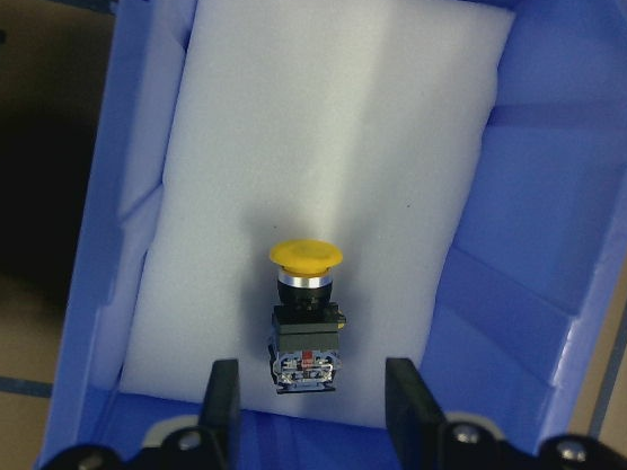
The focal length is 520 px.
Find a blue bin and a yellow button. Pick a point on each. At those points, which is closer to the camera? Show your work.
Blue bin: pixel (539, 247), depth ≈ 24.0 cm
Yellow button: pixel (309, 258), depth ≈ 27.3 cm
Comparison: 24.0 < 27.3
Closer: blue bin
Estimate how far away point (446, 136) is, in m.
0.300
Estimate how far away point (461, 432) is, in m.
0.111
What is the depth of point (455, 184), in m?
0.305
